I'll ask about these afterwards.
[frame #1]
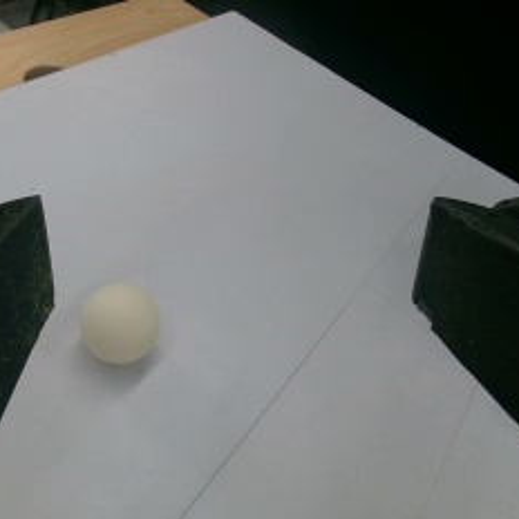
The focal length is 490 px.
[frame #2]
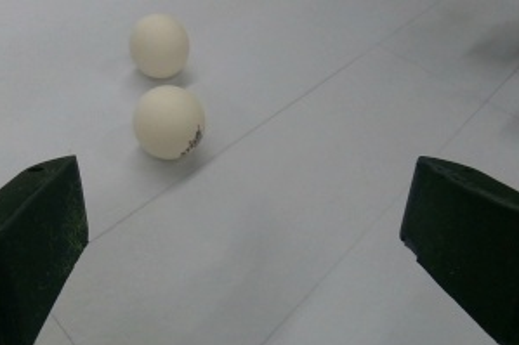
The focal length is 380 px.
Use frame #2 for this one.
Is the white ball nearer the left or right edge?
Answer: Left.
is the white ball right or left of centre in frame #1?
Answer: Left.
